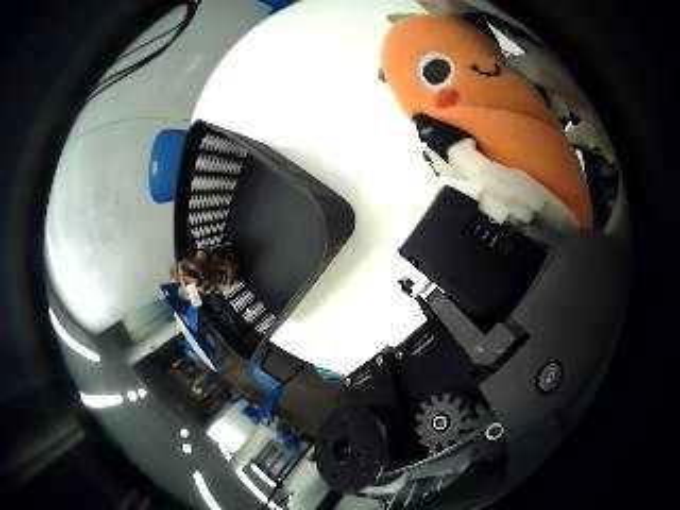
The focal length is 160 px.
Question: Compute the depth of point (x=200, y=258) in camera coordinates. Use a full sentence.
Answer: The depth of point (x=200, y=258) is 27.8 cm.

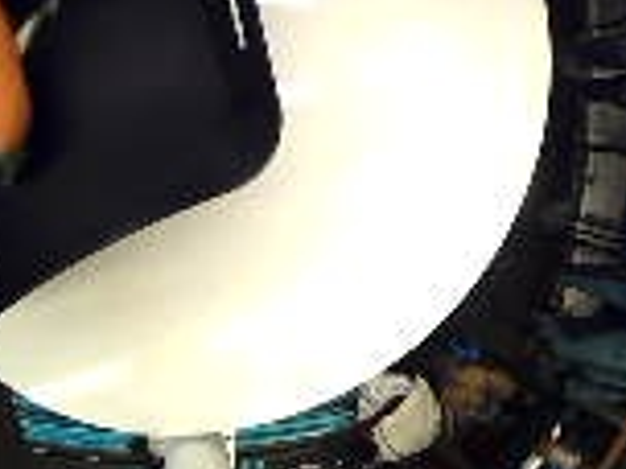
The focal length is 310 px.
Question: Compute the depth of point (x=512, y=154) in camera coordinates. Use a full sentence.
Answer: The depth of point (x=512, y=154) is 44.9 cm.

